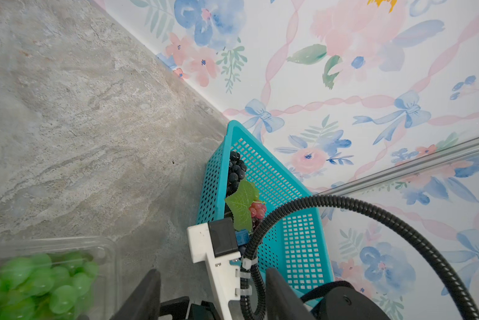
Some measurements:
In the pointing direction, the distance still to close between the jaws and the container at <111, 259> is 12 cm.
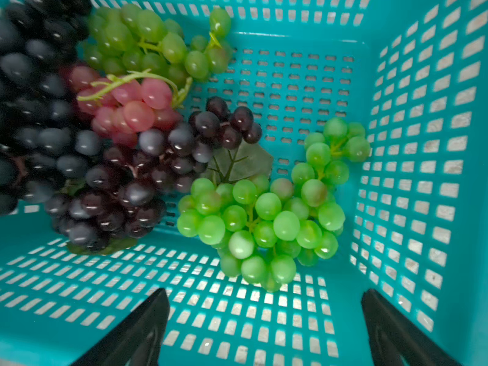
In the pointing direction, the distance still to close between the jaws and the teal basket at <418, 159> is 6 cm.
